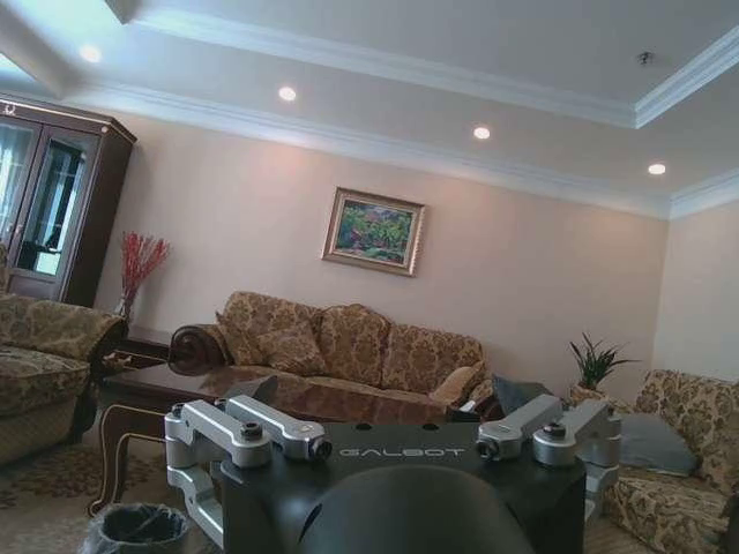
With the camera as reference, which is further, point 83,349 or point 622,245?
point 622,245

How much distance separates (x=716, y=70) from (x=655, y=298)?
2.146 meters

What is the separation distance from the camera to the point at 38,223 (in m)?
3.424

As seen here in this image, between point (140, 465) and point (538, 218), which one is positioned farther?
point (538, 218)

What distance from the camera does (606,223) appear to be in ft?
13.132

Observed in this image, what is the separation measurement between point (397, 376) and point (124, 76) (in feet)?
10.889

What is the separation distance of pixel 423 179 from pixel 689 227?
2288mm

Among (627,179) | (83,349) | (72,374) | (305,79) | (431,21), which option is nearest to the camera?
(72,374)

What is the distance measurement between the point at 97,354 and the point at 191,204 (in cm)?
187.8

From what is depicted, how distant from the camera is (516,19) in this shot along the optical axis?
7.917 ft

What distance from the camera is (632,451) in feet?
6.857

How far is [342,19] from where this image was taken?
8.792 ft

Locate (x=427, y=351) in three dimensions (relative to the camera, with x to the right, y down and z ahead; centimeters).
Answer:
(49.0, 54.2, 348.8)

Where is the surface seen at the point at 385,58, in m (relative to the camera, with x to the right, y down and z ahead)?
(0.138, -1.475, 2.967)

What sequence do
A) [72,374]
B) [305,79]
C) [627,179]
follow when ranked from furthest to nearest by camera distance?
[627,179] → [305,79] → [72,374]

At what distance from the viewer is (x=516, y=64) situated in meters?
2.790

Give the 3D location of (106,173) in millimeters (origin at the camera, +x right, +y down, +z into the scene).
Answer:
(-2036, -852, 3543)

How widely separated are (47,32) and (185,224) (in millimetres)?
1646

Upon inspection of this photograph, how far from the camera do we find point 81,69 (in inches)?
146.84

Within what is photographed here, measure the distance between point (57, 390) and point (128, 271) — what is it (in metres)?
1.823

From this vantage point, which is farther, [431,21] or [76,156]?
[76,156]

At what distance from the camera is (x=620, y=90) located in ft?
9.396

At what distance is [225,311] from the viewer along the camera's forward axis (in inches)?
135.09
